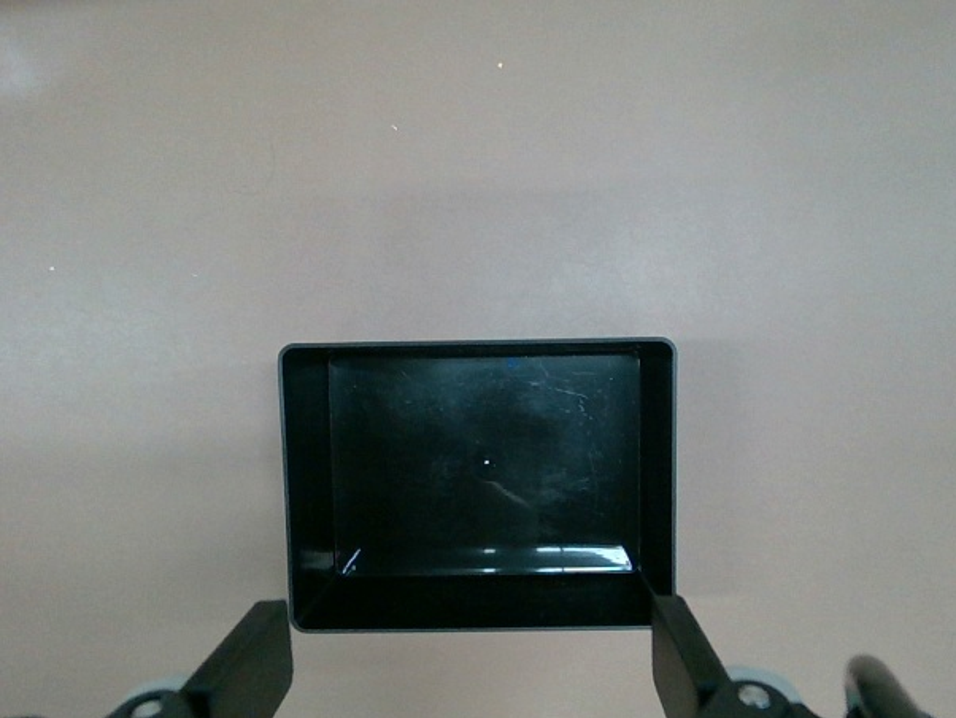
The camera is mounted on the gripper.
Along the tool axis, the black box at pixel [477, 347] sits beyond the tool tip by 405 millimeters.
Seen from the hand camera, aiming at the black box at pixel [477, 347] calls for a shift up.
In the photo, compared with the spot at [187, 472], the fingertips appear lower.
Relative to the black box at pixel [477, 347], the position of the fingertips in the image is lower.
